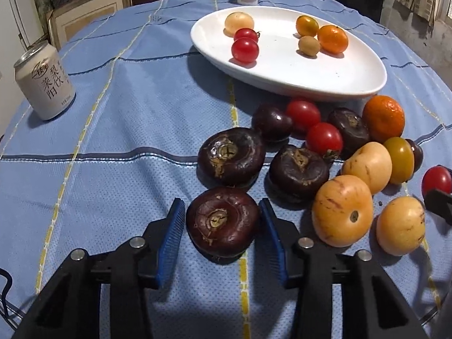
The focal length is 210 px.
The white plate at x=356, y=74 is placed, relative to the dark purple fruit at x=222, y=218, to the right in this shot.
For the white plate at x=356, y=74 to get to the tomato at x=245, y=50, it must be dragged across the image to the left.
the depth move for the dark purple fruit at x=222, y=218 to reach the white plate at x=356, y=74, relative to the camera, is farther
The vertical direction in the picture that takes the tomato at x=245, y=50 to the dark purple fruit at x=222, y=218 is down.
